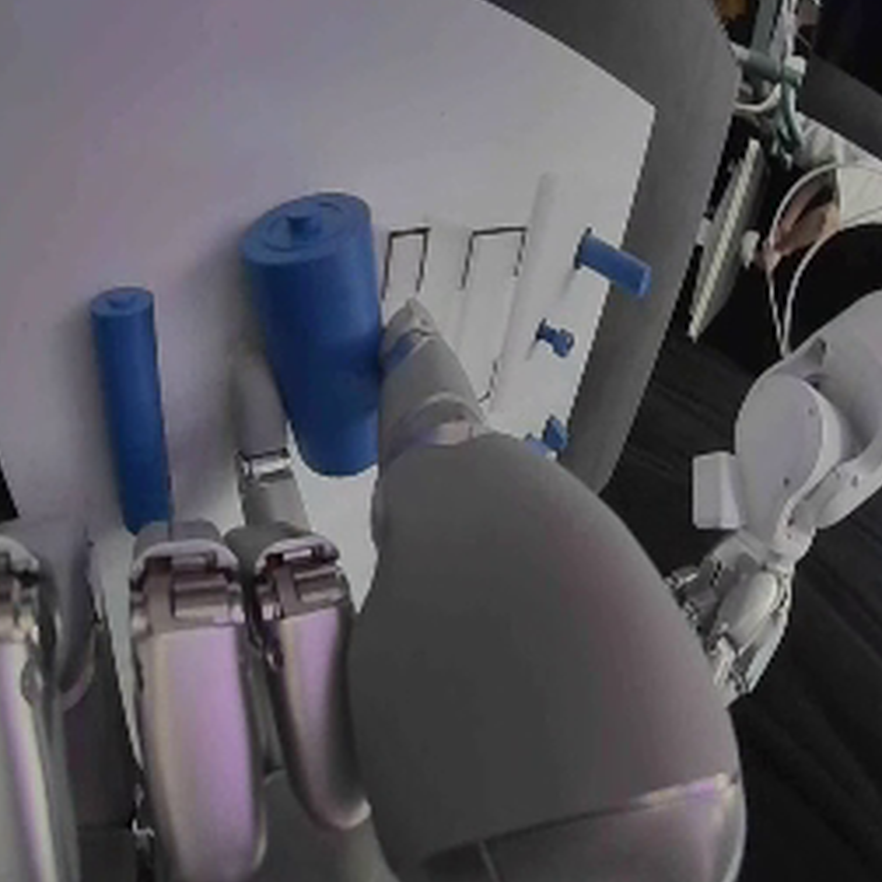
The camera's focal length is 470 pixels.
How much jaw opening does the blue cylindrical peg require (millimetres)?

31 millimetres

